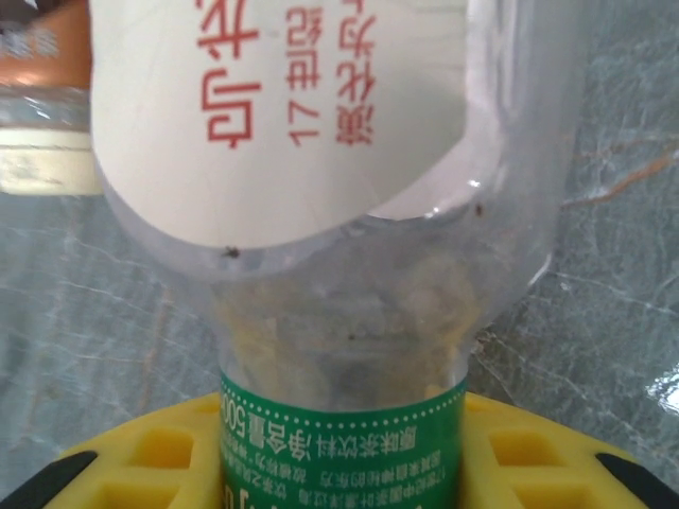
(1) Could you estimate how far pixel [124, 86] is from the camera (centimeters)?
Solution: Roughly 5.5cm.
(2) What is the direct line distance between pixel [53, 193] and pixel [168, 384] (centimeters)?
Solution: Roughly 6.7cm.
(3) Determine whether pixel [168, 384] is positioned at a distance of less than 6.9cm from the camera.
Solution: No.
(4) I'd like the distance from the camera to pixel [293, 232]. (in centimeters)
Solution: Roughly 5.1cm.
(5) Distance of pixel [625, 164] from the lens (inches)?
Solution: Roughly 3.6in.
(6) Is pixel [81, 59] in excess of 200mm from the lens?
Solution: No.
